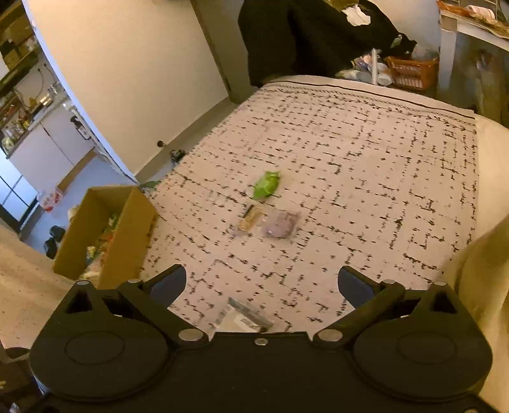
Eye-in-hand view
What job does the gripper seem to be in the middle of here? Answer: Moving small packets between bed and box
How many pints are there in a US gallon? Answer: 8 pints
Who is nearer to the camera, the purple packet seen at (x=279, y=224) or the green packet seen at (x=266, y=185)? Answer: the purple packet
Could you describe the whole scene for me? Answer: A black two-fingered gripper faces a bed or mattress with a pale cover patterned in dark broken lines, and a few small packets lie on it. An open cardboard box with items inside sits to the left, near a doorway that looks into another room. Dark fabric and a basket are at the back.
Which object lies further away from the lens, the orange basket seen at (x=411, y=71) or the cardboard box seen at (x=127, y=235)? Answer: the orange basket
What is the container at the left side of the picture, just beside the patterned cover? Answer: An open cardboard box
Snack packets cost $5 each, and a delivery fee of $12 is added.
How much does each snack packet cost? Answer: $5
